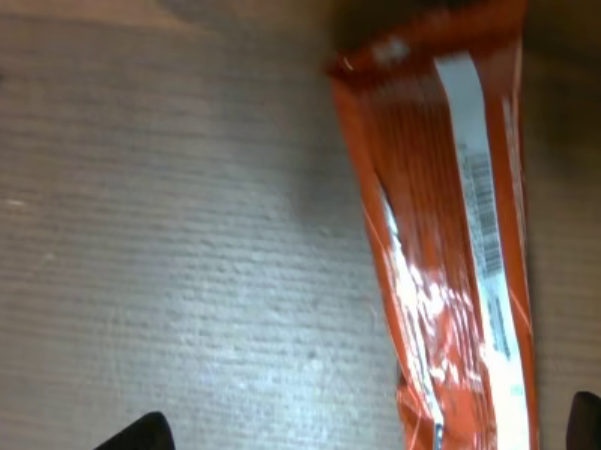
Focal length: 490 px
Q: Suppose the lens faces south horizontally: is the white strip near (456, 66) more to the east or west of the image centre? Format: JSON
A: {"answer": "west"}
Q: Does dragging the white strip near (456, 66) leftward take it away from the middle of the image? Format: JSON
A: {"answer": "no"}
Q: Scanning the photo from top to bottom, do you reach the small orange packet near (469, 359) before the white strip near (456, 66)? Format: JSON
A: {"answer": "no"}
